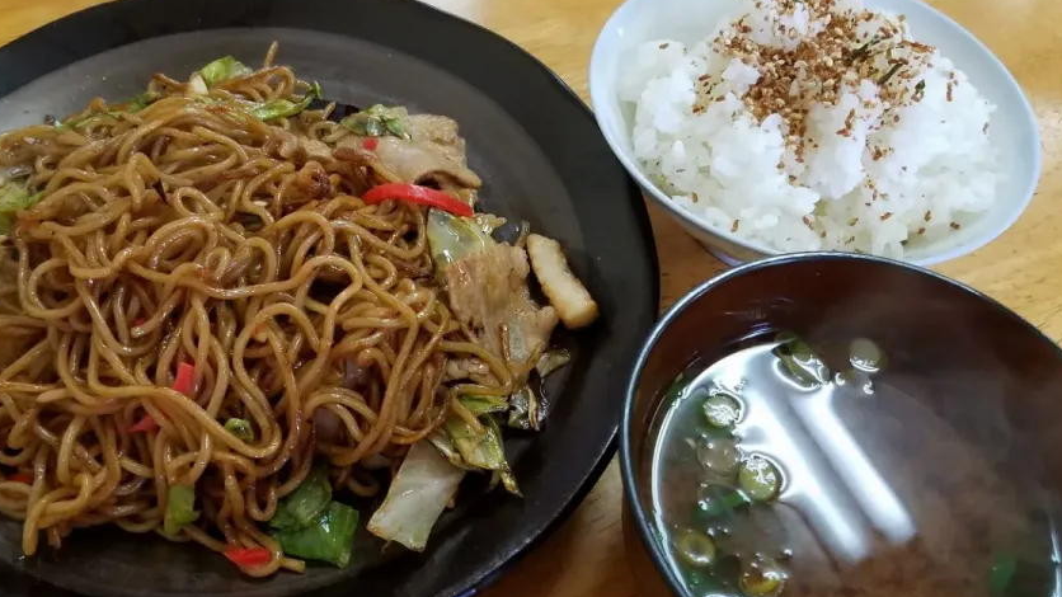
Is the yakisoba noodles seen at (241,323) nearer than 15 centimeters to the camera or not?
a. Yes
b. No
b.
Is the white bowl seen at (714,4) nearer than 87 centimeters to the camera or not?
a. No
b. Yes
b.
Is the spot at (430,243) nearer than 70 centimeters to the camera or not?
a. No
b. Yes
b.
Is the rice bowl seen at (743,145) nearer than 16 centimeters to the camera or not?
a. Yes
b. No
b.
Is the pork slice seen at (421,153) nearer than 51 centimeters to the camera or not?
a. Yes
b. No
a.
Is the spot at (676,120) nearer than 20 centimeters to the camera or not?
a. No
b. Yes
a.
